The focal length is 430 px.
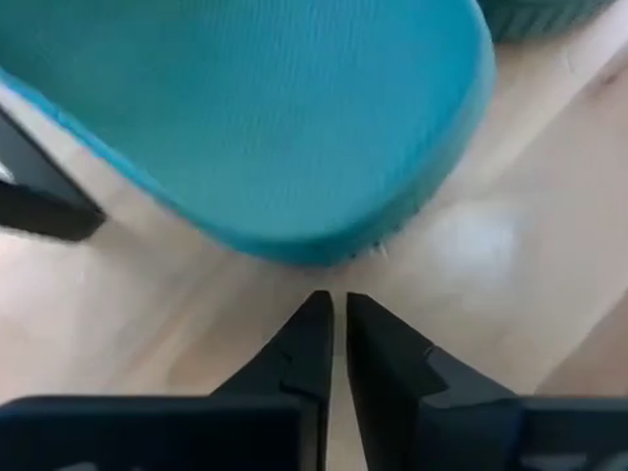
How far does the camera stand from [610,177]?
11.5cm

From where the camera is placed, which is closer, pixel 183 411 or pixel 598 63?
pixel 183 411

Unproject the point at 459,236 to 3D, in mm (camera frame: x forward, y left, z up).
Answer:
(114, -39, 0)

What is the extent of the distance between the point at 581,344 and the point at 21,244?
0.156 m

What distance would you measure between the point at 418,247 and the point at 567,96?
6.0 cm

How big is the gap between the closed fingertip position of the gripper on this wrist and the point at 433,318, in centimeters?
2.3

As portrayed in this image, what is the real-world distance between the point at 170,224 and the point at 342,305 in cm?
5.5

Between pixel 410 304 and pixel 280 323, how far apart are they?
0.114 feet

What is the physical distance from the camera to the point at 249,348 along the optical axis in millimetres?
113

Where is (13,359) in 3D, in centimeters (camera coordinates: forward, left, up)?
(11.5, 8.4, -3.4)

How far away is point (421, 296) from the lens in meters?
0.113

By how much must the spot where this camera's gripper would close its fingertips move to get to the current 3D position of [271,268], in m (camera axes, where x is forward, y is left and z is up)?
(0.006, 0.020, 0.011)

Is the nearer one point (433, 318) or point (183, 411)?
point (183, 411)

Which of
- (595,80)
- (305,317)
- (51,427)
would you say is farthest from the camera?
(595,80)

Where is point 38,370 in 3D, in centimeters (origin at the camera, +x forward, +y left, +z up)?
(11.4, 7.6, -3.7)

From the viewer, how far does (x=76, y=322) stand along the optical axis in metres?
0.116

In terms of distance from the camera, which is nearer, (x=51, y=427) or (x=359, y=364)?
(x=51, y=427)

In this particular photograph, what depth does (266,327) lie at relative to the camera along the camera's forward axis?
0.113 m

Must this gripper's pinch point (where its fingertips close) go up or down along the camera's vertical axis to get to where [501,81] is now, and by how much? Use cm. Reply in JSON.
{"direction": "up", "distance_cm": 6.3}

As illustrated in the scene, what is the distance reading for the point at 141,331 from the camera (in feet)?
0.376

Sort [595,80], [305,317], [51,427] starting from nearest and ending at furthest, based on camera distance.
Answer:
[51,427], [305,317], [595,80]

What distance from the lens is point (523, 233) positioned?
114 millimetres

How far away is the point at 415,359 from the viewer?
0.069m

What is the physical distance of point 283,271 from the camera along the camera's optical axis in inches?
4.53

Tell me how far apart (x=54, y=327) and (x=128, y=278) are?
0.082ft

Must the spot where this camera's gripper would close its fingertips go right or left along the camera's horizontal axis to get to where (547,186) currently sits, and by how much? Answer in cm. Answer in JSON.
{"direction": "right", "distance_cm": 5.5}

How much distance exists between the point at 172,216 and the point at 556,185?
0.348ft
